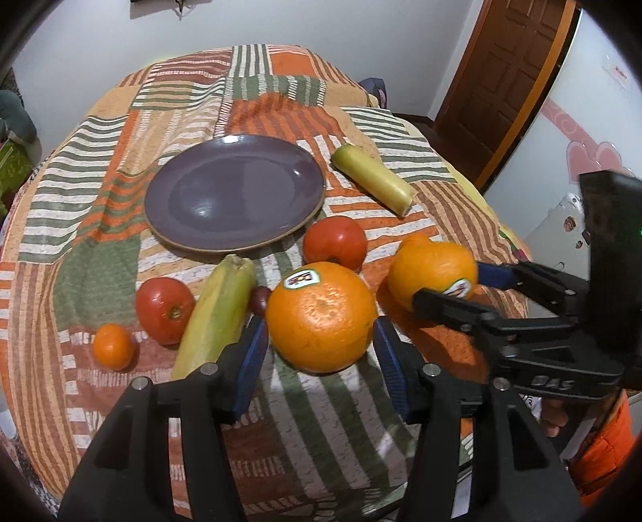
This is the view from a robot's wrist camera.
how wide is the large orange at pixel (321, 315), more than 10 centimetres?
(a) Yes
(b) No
(b)

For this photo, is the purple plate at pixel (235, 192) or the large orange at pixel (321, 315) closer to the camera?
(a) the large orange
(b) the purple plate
(a)

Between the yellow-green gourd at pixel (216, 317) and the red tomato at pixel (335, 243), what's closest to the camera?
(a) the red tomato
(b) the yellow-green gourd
(b)

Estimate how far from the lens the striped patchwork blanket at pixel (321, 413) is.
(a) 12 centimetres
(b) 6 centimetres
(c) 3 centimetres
(a)

